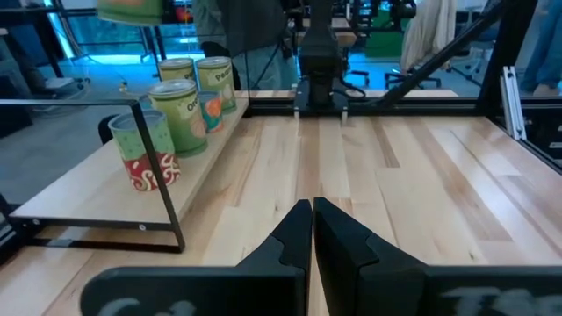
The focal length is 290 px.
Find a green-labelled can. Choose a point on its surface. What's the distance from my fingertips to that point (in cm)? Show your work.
Where the fingertips would meet: at (310, 210), depth ~ 11.0 cm
Green-labelled can: at (172, 95), depth ~ 37.6 cm
Ahead = object depth - fingertip depth = 37.6 - 11.0 = 26.6 cm
Right of the fingertips ~ -15.7 cm
Down from the fingertips ~ -10.6 cm
Total distance = sqrt(ahead**2 + right**2 + down**2) = sqrt(26.6**2 + (-15.7)**2 + (-10.6)**2) = 32.7 cm
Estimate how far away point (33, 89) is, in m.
2.985
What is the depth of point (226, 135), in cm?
48.6
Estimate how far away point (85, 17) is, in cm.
347.5
